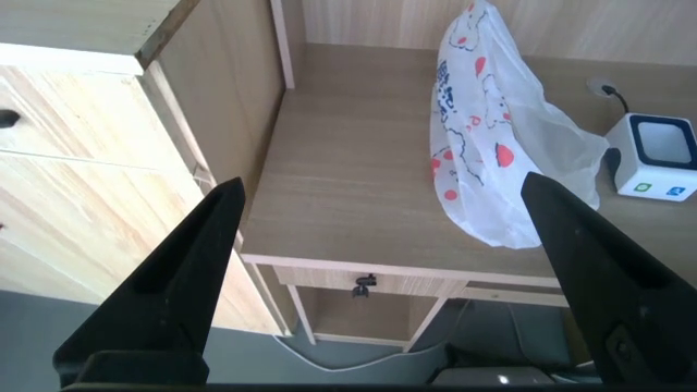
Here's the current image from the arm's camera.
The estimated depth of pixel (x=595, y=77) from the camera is 66.7 cm.
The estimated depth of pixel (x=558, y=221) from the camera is 10.6 cm.
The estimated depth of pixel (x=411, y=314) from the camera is 96.4 cm.
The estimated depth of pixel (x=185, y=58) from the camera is 33.7 cm.
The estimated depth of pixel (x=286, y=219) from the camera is 48.9 cm.
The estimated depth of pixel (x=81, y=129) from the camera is 35.7 cm.
